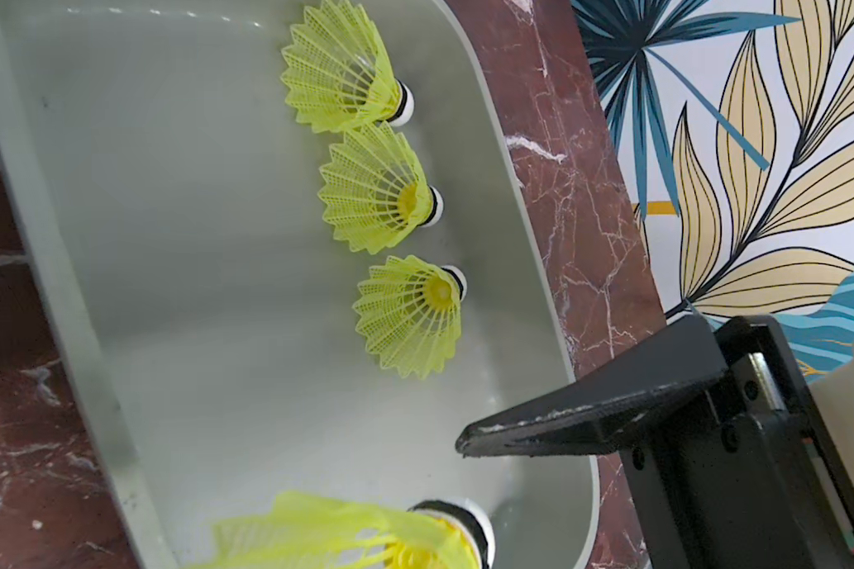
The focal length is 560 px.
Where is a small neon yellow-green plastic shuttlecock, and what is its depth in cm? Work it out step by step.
Location: (347, 92)
Opposite edges: (286, 100), (385, 49)
Size in pixels = sqrt((385 - 286)^2 + (100 - 49)^2) = 111 px
Physical size ≈ 6.2 cm
Distance = focal length * physical size / size in pixels = 560 * 6.2 / 111 = 31.3 cm
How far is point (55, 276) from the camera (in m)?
0.162
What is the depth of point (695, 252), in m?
0.690
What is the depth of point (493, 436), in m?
0.160
